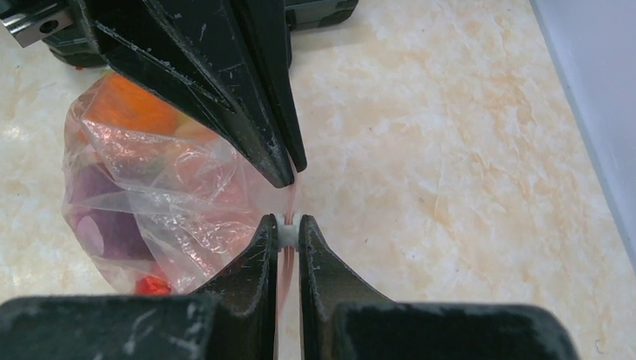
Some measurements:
the spot at (303, 269) z-depth = 9.3cm
distance from camera to the spot at (502, 214) = 46.0cm
depth reading for the spot at (17, 81) = 36.1cm
